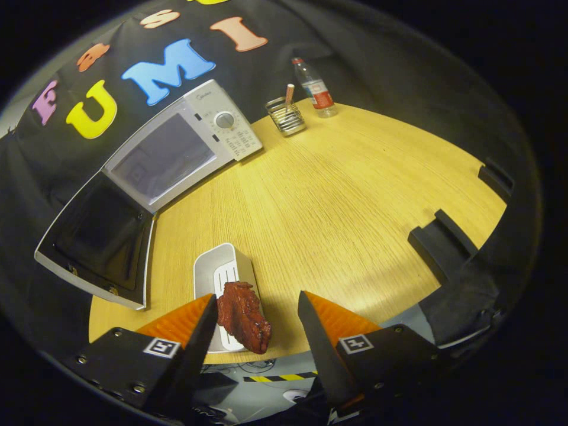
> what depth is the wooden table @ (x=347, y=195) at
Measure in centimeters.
Looks like 28 cm.
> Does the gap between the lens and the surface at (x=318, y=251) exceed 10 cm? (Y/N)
Y
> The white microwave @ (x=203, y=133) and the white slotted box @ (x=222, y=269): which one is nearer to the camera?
Pretty sure it's the white slotted box.
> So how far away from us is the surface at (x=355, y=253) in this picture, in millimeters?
Looks like 225 mm.
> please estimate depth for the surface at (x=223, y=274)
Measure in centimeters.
About 26 cm.
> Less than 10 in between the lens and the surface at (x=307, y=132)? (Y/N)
N
